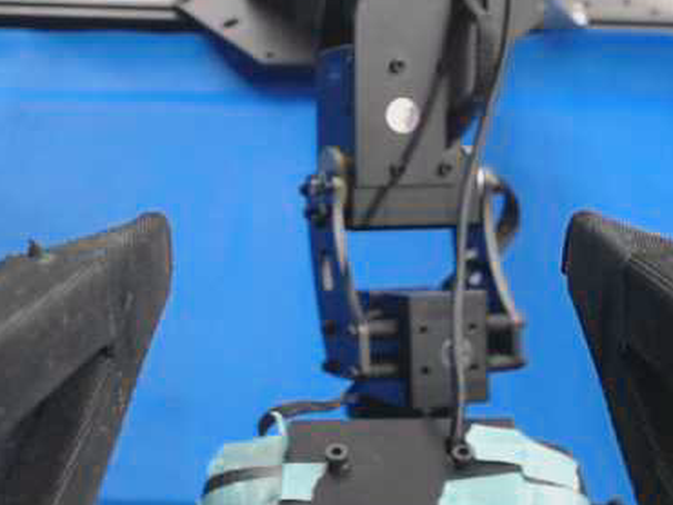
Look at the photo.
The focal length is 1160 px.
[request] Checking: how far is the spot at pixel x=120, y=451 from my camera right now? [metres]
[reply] It's about 0.501 m away.
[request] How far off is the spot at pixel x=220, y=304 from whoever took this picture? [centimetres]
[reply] About 55.9 cm.
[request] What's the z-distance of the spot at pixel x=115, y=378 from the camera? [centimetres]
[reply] Around 14.5 cm.
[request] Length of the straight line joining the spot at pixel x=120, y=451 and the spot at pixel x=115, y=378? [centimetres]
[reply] Approximately 36.9 cm.
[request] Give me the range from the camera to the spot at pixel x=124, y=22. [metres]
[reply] Estimated at 0.689 m.
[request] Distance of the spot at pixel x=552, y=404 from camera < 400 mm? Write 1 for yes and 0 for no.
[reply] 0
